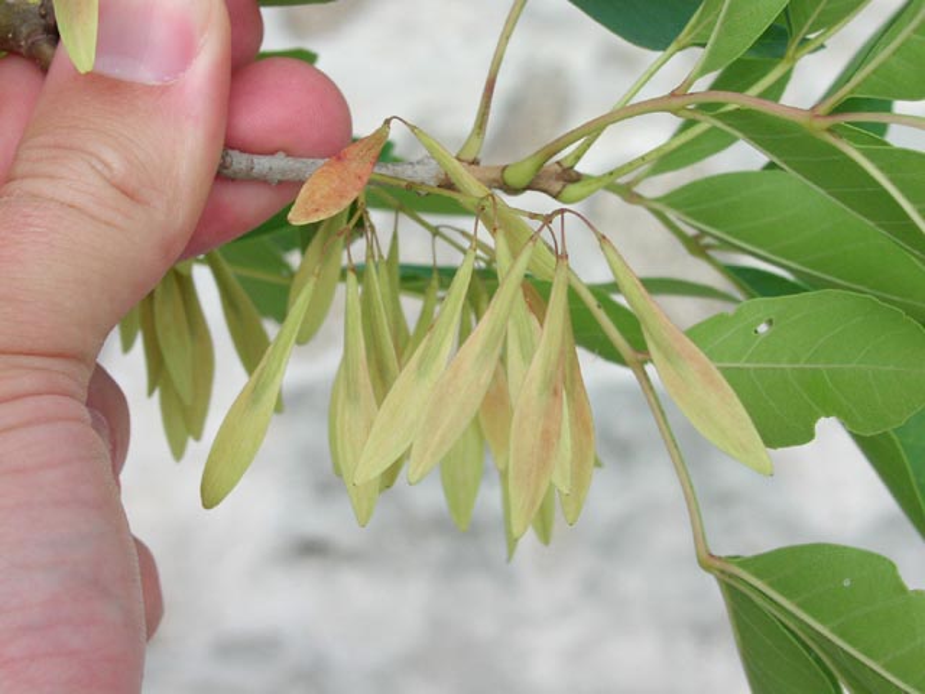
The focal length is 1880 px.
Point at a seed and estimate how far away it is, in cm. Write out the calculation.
Pixel: (538, 412)
Edges: (521, 534), (564, 259)
Apparent size = sqrt((564 - 521)**2 + (534 - 259)**2) = 278 px
Physical size ~ 3.4 cm
Depth = focal length * physical size / apparent size = 1880 * 3.4 / 278 = 23.0 cm
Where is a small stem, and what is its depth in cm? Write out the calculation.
Pixel: (645, 109)
Edges: (506, 166), (810, 112)
Apparent size = sqrt((810 - 506)**2 + (166 - 112)**2) = 309 px
Physical size ~ 4.0 cm
Depth = focal length * physical size / apparent size = 1880 * 4.0 / 309 = 24.3 cm
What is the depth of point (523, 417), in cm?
23.3
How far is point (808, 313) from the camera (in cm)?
25.6
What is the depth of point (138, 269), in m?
0.27
